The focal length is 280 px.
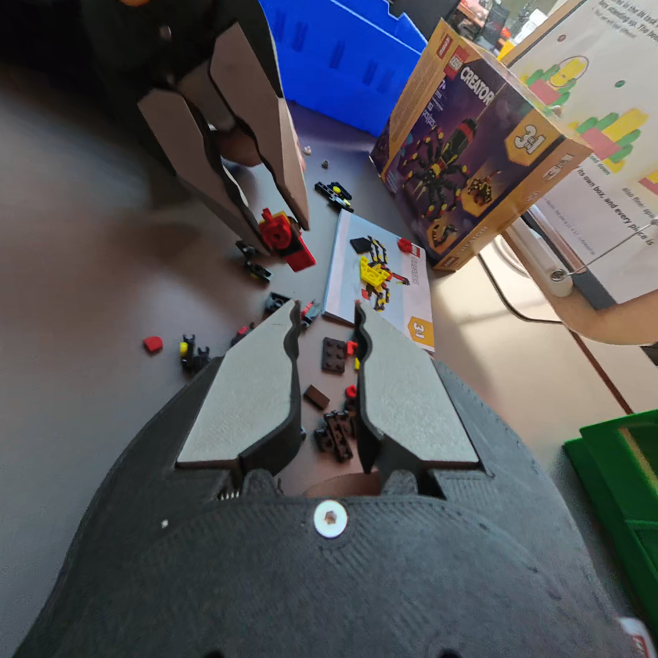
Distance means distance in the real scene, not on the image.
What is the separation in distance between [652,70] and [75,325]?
1.578 ft

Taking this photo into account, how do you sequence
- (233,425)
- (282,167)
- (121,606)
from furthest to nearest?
(282,167) → (233,425) → (121,606)

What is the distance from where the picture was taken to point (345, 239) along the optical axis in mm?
262

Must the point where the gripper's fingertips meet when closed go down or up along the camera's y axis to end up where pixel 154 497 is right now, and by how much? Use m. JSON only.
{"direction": "down", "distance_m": 0.048}

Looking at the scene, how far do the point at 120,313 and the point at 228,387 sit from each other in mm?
116

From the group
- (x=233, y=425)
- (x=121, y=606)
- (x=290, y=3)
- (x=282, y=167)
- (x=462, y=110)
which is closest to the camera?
(x=121, y=606)

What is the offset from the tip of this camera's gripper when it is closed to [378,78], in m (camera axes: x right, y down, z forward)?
(0.063, -0.304, 0.198)

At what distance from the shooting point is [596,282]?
0.240 meters

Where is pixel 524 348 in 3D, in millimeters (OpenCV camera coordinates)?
(210, 20, 297)

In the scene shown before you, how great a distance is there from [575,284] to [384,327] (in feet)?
0.797

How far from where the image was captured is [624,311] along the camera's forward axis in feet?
0.755

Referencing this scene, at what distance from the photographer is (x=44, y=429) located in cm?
11.9

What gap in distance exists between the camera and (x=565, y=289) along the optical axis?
249mm

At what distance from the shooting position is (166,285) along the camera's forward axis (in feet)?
0.569

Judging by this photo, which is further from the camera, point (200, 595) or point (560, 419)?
point (560, 419)

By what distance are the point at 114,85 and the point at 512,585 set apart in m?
0.244

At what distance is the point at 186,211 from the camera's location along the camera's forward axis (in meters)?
0.208

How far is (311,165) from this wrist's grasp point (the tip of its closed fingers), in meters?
0.232

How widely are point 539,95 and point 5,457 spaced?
1.628ft

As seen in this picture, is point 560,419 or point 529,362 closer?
point 560,419

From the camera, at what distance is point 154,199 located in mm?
202

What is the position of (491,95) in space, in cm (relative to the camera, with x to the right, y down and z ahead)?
(13.6, -19.6, 23.2)

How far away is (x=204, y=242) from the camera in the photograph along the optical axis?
201 millimetres

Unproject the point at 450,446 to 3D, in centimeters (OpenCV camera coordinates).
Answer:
(2.9, 2.8, 6.7)

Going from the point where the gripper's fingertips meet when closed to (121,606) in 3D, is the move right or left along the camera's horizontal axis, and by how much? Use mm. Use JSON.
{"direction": "left", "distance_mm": 30}

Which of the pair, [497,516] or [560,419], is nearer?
[497,516]

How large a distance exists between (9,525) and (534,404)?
34.5 centimetres
